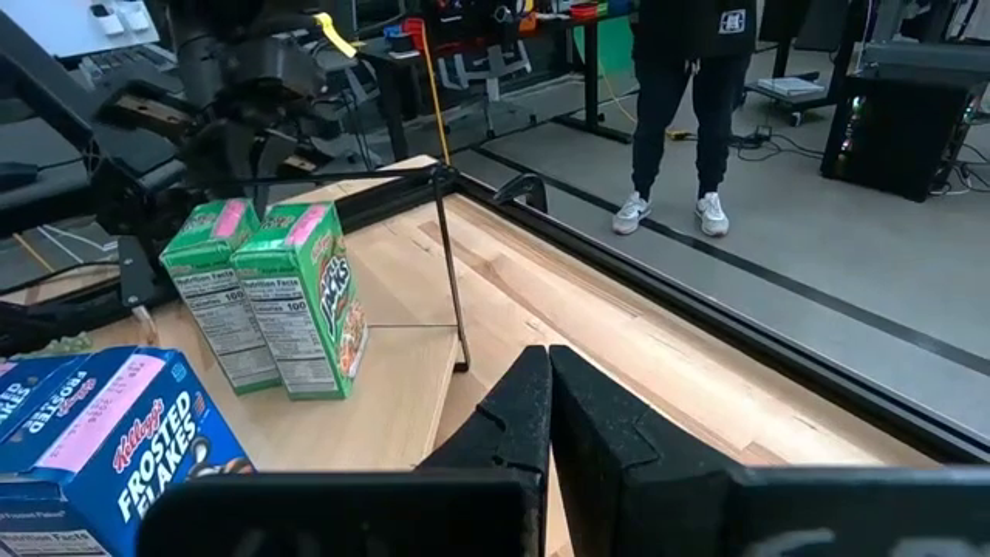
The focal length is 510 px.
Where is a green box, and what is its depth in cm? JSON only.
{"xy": [221, 225], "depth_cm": 33.0}
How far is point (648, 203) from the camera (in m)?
2.440
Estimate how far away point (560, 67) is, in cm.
447.2
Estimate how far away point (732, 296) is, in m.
1.794
